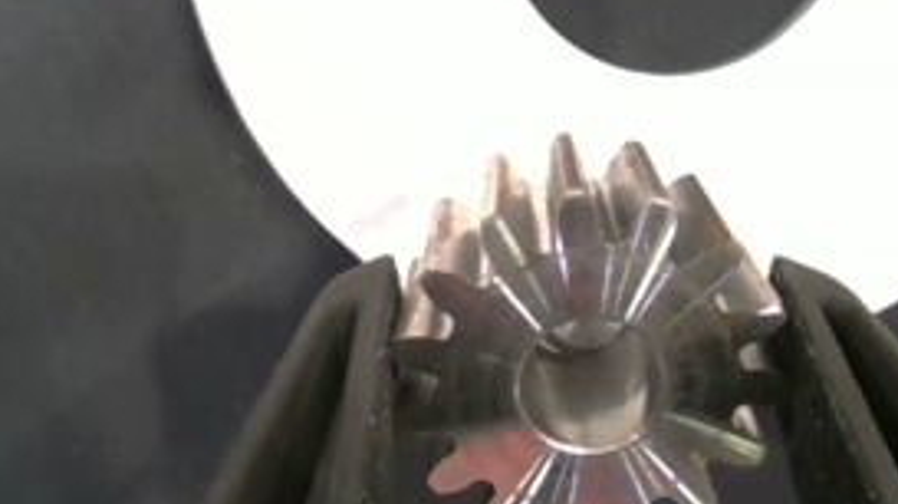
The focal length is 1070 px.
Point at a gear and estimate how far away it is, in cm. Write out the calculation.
Location: (587, 304)
Edges: (403, 319), (751, 369)
Apparent span = √((751 − 403)² + (369 − 319)²) = 352 px
Actual span ≈ 3.7 cm
Depth = focal length × actual span ÷ apparent span = 1070 × 3.7 ÷ 352 = 11.2 cm
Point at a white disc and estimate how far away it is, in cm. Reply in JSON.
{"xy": [873, 140], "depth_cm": 15.3}
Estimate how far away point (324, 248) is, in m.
0.166
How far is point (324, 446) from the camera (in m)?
0.099
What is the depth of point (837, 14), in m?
0.148
